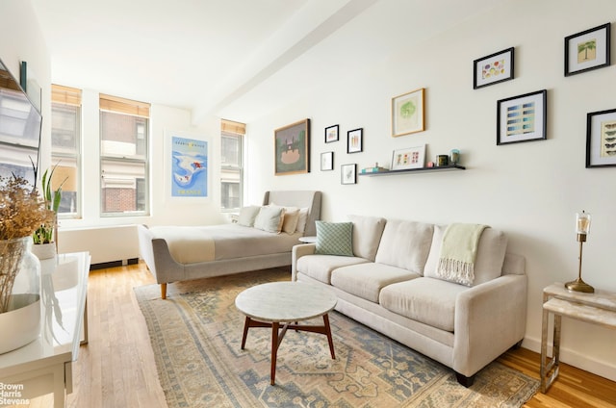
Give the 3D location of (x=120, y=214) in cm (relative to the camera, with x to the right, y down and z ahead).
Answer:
(-299, 16, 448)

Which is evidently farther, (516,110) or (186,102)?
(186,102)

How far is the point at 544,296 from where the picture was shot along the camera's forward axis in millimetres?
1704

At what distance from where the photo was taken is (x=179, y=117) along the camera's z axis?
492 centimetres

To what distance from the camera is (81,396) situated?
1.52 m

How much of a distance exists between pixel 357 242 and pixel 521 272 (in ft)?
4.67

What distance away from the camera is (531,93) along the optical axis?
1.99 meters

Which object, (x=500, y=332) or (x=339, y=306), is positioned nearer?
(x=500, y=332)

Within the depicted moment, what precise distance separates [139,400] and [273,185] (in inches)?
147

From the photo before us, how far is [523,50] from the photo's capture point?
2053 millimetres

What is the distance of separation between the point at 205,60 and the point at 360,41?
1.75m

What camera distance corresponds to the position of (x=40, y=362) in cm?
75

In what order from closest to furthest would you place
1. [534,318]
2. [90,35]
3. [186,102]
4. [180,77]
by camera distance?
1. [534,318]
2. [90,35]
3. [180,77]
4. [186,102]

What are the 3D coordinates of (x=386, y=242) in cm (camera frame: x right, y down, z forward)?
(77, 37, 275)

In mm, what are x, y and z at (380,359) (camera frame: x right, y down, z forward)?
(485, 1039, 1871)

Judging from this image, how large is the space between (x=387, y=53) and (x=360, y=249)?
208cm

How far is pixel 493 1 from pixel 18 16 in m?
3.46

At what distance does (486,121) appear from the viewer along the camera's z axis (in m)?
2.25

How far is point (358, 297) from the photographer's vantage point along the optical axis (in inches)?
90.0

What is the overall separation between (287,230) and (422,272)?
1970 mm

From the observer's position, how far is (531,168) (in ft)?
6.62

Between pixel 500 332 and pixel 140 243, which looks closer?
pixel 500 332

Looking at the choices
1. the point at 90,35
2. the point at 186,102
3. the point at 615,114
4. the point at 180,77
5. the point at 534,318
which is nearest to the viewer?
the point at 615,114
